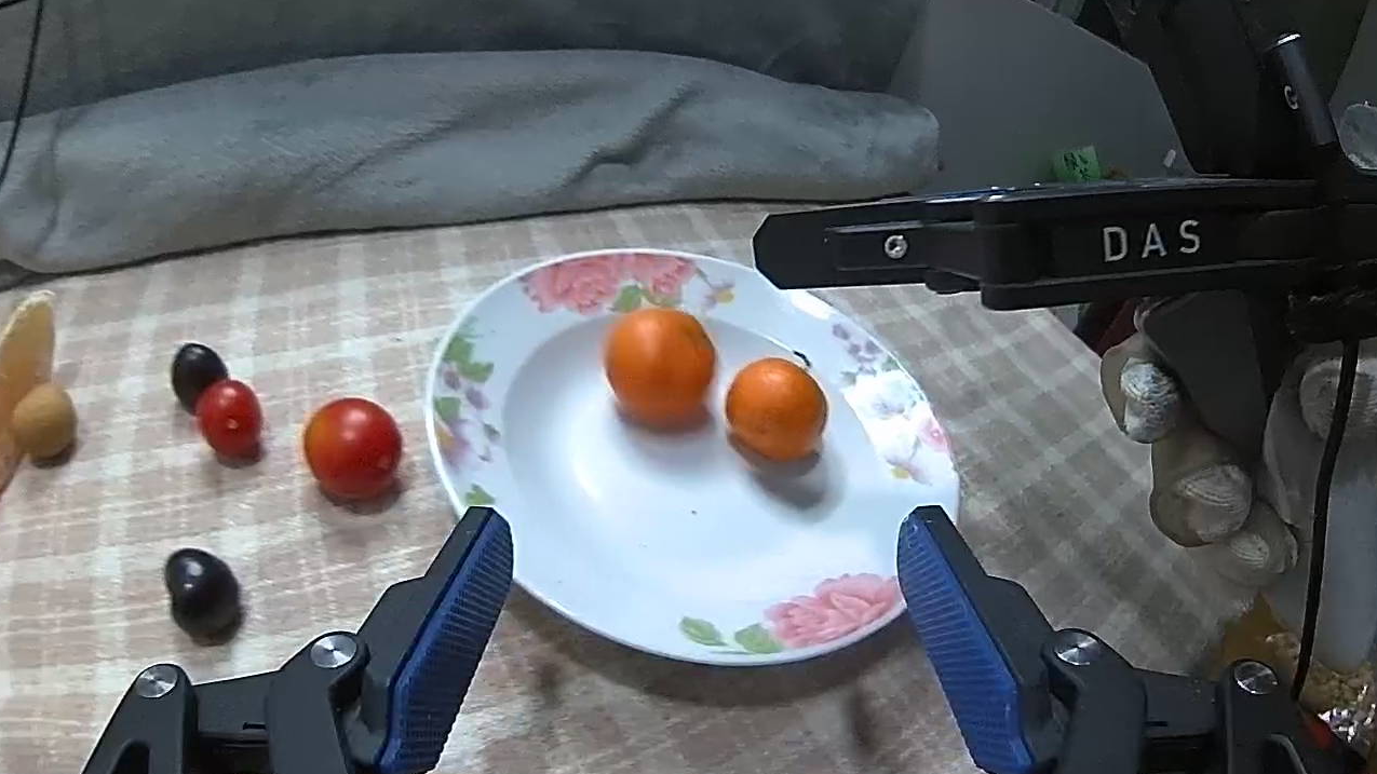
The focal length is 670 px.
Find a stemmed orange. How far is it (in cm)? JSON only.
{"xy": [775, 410], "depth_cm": 22.3}
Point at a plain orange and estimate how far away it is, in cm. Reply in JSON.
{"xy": [660, 367], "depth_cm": 22.1}
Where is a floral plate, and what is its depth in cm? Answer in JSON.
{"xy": [827, 613], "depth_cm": 16.6}
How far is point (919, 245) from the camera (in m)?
0.127
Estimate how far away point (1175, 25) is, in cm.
10.6
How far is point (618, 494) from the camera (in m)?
0.209
